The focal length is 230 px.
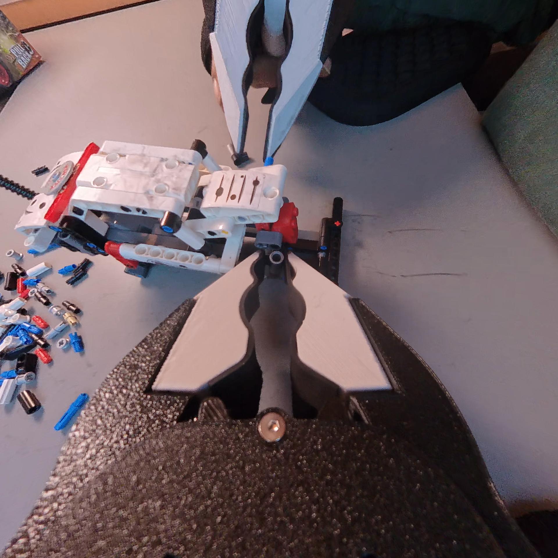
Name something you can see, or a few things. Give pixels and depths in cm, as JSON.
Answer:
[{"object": "green cushion", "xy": [528, 136], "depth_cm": 16.9}, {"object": "white slotted panel", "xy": [241, 190], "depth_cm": 11.6}, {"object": "grey table", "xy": [423, 181], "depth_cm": 19.4}]

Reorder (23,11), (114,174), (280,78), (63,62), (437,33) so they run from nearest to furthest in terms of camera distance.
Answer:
(114,174) < (280,78) < (437,33) < (63,62) < (23,11)

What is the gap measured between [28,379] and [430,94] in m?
0.415

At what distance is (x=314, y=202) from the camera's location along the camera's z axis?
201 mm

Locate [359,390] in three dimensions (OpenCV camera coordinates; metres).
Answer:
(0.022, 0.030, 0.064)

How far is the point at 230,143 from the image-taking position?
9.67 inches

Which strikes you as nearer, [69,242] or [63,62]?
[69,242]

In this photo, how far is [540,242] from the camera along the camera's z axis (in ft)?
0.527

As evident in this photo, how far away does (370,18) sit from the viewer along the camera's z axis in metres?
0.237

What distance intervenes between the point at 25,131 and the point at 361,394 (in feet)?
1.601

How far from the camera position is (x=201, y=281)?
186 millimetres

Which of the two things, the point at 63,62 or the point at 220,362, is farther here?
the point at 63,62

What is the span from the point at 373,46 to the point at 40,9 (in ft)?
1.969

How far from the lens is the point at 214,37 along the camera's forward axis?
0.136 meters

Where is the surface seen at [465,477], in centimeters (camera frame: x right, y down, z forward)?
(3.8, 4.1, 4.8)

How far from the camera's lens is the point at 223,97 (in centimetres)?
14.7

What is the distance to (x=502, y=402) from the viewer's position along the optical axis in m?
0.130

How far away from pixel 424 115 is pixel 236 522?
0.305 metres
